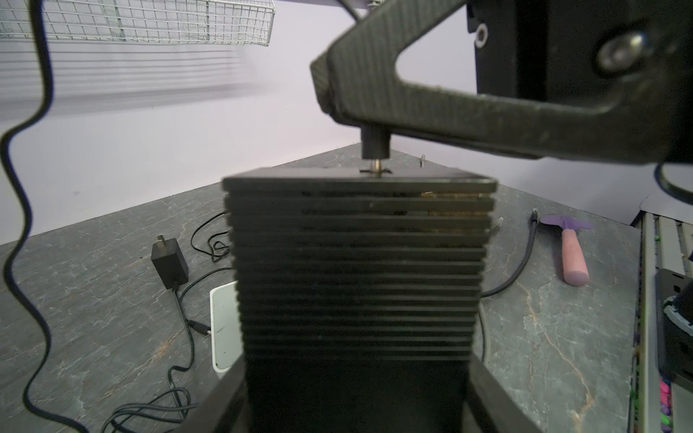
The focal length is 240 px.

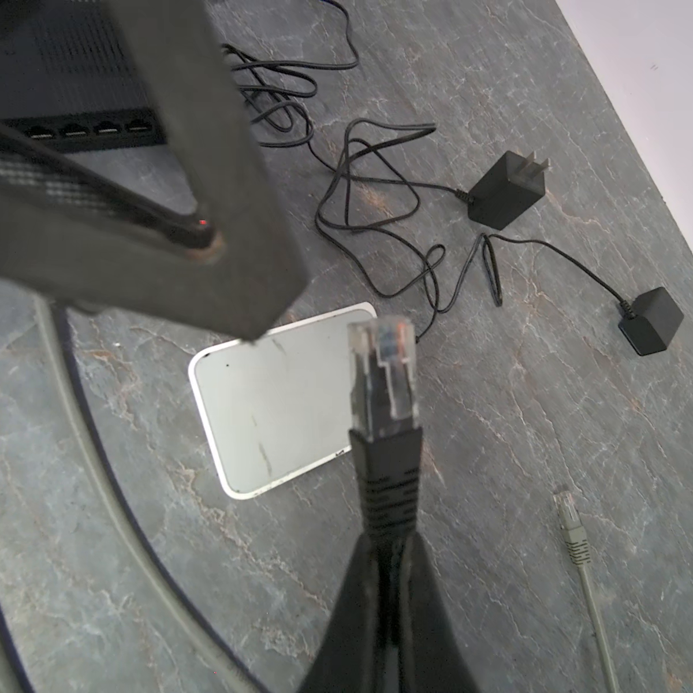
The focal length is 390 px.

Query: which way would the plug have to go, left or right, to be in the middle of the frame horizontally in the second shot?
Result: Left
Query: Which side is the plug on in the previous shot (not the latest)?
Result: Left
